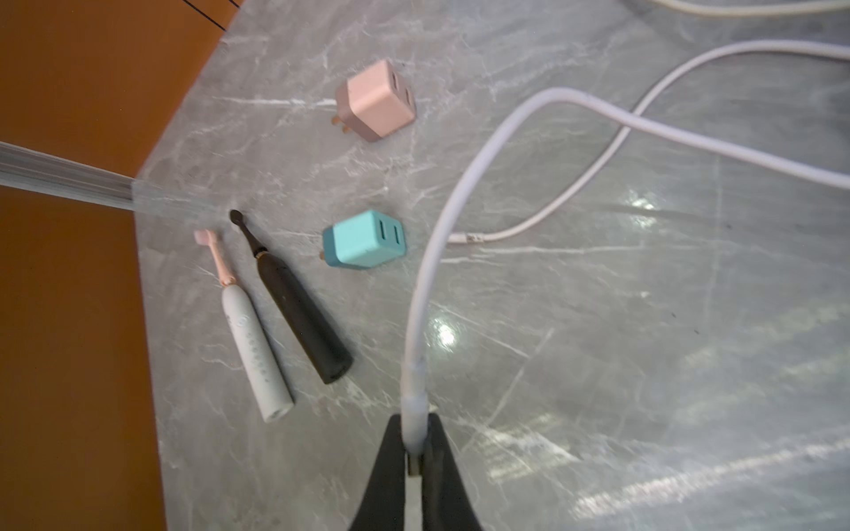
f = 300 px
What's the minimum gripper opening that fits around the plug at <376, 107>? Round it.
Answer: 5 cm.
